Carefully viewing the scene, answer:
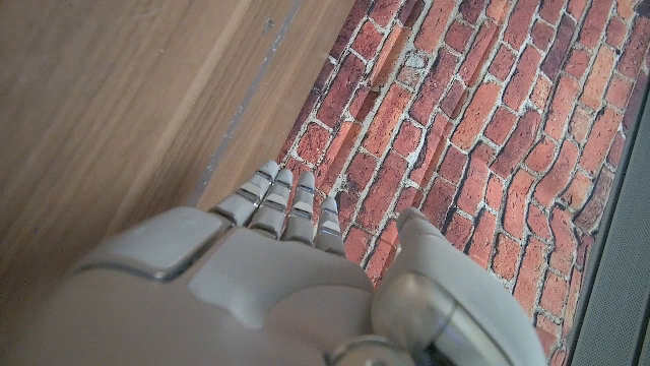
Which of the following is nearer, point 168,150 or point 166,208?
point 168,150

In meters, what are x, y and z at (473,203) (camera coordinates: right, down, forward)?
(0.361, 0.030, 0.562)

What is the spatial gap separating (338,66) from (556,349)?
79.9 cm

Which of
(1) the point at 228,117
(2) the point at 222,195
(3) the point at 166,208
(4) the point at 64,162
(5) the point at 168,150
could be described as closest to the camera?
(4) the point at 64,162

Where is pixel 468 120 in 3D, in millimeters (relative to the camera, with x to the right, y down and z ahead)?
(364, -170, 589)

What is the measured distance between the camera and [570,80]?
0.620 meters

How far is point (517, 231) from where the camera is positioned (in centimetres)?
56.6

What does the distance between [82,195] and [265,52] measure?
19.3 cm

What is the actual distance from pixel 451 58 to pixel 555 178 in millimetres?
404

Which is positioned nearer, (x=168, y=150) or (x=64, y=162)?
(x=64, y=162)

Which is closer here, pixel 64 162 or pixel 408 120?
pixel 64 162

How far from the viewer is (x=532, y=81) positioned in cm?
60.4

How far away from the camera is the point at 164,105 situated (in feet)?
0.474

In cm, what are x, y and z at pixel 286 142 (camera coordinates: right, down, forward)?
(-9.6, -10.1, 51.2)

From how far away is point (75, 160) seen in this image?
0.109 m

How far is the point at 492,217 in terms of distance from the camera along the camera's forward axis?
1.852 feet

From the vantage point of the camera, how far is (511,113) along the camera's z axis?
590 mm

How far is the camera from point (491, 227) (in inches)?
21.98

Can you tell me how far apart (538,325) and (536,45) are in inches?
26.30

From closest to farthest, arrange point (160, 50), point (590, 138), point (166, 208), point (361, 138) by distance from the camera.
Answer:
point (160, 50) → point (166, 208) → point (361, 138) → point (590, 138)

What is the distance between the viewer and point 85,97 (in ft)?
0.332

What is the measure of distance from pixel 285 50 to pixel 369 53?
0.355m

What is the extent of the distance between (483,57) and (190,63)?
2.335 ft
